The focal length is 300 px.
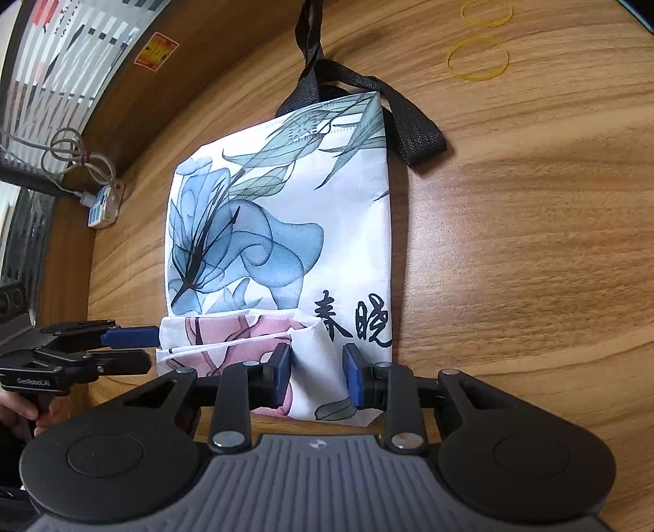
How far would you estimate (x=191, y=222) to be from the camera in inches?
8.24

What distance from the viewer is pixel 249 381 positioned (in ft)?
0.305

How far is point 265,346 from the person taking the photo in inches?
6.01

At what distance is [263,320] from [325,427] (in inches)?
2.65

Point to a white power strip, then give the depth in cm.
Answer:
[102, 204], 42.7 cm

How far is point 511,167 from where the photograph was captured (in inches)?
4.93

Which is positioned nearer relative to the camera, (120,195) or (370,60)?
(370,60)

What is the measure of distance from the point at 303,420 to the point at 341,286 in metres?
0.074

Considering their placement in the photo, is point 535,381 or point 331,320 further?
point 331,320

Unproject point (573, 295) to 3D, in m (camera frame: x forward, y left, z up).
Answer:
(0.104, -0.109, -0.006)

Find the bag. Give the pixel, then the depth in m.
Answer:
(282,228), 0.176 m

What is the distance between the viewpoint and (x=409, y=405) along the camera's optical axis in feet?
0.237

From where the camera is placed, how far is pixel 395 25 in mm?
173

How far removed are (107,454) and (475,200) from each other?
0.551 ft

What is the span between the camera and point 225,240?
0.196 m

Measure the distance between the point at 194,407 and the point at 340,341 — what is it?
89 millimetres

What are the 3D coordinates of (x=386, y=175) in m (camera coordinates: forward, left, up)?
(0.150, -0.030, 0.055)

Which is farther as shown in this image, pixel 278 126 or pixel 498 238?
pixel 278 126

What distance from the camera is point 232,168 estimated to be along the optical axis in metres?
0.197
